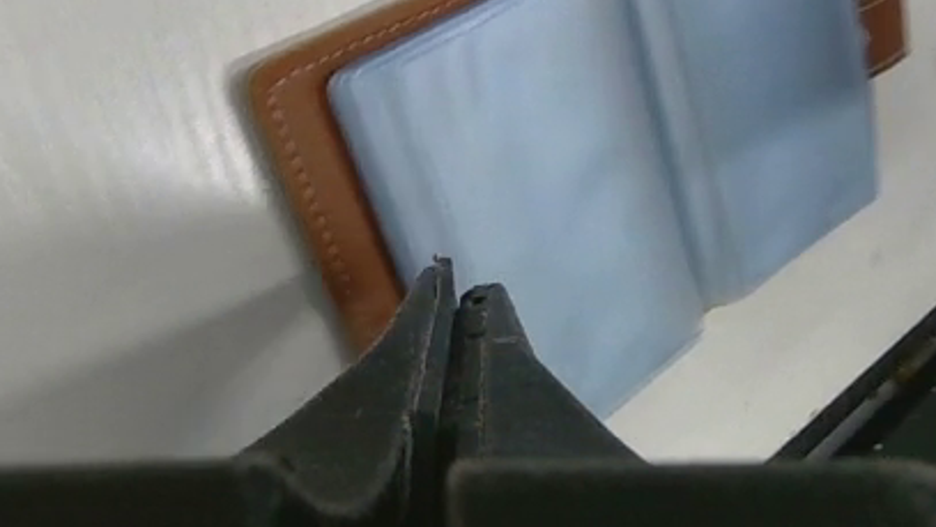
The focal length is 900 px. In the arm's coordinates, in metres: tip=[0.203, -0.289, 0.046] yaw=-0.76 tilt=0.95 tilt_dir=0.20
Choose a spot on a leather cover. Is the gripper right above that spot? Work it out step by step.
Leather cover: pixel (288, 81)
Going straight down, the gripper lands at: (400, 278)
Gap right in the image ≈ -0.020 m
Gap up in the image ≈ 0.037 m
Image right, in the arm's axes = (cos(yaw), sin(yaw)) = (cos(-0.76), sin(-0.76)) = (0.725, -0.689)
Image up, in the arm's axes = (-sin(yaw), cos(yaw)) = (0.689, 0.725)
Move = gap right * image right + gap up * image up = -0.020 * (0.725, -0.689) + 0.037 * (0.689, 0.725) = (0.011, 0.041) m
New position = tip + move = (0.203, -0.289) + (0.011, 0.041) = (0.214, -0.248) m
Distance to move = sqrt(0.011^2 + 0.041^2) = 0.042 m
Lined up (within 0.02 m)? 0.042 >= 0.02, so no
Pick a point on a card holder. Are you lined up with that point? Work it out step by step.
Card holder: pixel (350, 226)
Going straight down, the gripper lands at: (400, 278)
Gap right in the image ≈ -0.010 m
Gap up in the image ≈ 0.012 m
Image right, in the arm's axes = (cos(yaw), sin(yaw)) = (cos(-0.76), sin(-0.76)) = (0.725, -0.689)
Image up, in the arm's axes = (-sin(yaw), cos(yaw)) = (0.689, 0.725)
Move = gap right * image right + gap up * image up = -0.010 * (0.725, -0.689) + 0.012 * (0.689, 0.725) = (0.001, 0.016) m
New position = tip + move = (0.203, -0.289) + (0.001, 0.016) = (0.204, -0.273) m
Distance to move = sqrt(0.001^2 + 0.016^2) = 0.016 m
Lined up (within 0.02 m)? 0.016 < 0.02, so yes
